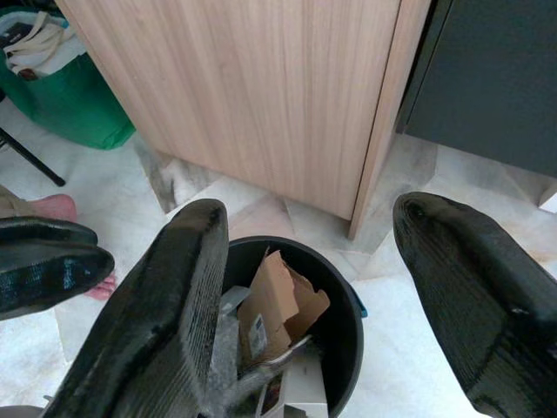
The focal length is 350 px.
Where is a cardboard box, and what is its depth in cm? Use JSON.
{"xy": [283, 305], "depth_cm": 47.5}
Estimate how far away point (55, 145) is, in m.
0.990
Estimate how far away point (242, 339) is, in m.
0.547
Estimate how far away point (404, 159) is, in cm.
85.4
